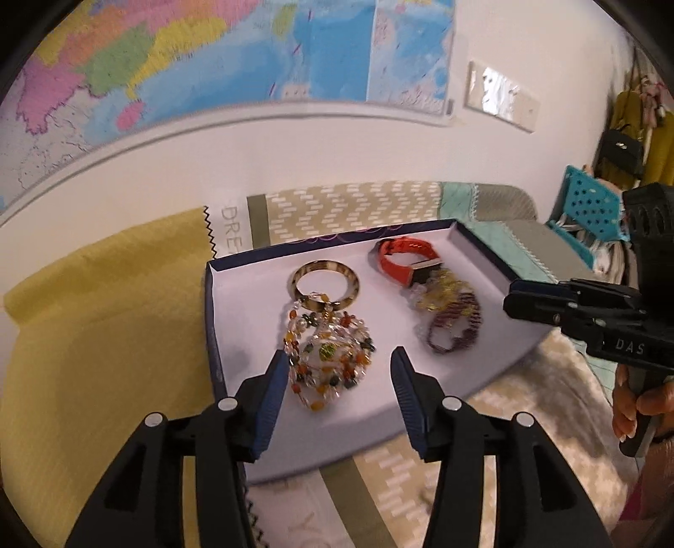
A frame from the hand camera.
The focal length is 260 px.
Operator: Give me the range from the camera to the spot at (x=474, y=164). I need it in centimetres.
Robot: 38.6 cm
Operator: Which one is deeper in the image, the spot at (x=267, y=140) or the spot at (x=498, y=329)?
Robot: The spot at (x=267, y=140)
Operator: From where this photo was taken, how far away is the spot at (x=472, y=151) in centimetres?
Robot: 36.6 cm
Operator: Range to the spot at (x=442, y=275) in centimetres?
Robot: 23.8 cm
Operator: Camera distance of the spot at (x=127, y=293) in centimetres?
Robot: 22.1 cm
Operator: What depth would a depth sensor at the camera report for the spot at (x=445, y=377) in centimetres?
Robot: 18.1 cm
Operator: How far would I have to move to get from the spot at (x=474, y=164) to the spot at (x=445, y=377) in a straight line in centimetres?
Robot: 40.1 cm
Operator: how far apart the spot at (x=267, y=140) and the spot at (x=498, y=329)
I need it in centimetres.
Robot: 31.9 cm
